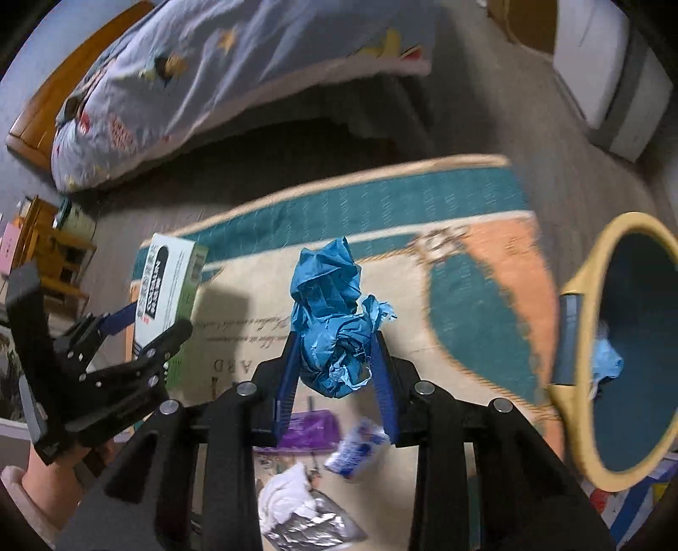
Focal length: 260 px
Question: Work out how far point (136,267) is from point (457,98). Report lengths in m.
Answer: Approx. 0.808 metres

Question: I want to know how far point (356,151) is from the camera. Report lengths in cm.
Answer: Approx. 54.0 centimetres

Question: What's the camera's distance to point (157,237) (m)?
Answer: Approx. 0.202 metres

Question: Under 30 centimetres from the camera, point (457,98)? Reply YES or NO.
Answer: NO

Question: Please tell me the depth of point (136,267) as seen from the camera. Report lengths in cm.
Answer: Approx. 31.8 centimetres

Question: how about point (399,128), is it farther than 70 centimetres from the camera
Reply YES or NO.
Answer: NO

